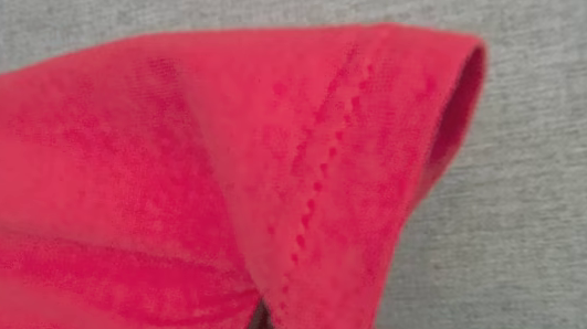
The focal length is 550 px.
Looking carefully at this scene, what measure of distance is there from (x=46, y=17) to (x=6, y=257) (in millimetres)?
69

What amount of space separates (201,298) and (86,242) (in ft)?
0.109

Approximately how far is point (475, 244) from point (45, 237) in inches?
4.29

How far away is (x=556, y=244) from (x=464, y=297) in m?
0.023

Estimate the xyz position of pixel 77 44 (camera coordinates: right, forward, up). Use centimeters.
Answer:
(-6.0, 15.5, 3.3)

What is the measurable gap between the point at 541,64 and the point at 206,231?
84mm

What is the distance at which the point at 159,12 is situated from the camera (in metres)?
0.150

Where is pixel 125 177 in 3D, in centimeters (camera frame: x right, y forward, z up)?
(-4.1, 13.4, -0.3)

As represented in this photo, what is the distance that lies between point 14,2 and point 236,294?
108 millimetres

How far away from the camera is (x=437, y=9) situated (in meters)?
0.132

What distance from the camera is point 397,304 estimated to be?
0.128 meters

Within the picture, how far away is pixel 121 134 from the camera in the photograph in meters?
0.133

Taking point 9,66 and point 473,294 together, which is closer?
point 473,294

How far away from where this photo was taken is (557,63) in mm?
124

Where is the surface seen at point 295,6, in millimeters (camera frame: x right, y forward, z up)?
(1, 141, 39)

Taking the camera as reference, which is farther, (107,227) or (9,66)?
(9,66)

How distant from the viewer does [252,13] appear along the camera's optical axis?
5.65 inches

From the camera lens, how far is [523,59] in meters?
0.126

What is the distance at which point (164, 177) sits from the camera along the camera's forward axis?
13.0 cm

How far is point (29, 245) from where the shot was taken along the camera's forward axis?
14.7 centimetres
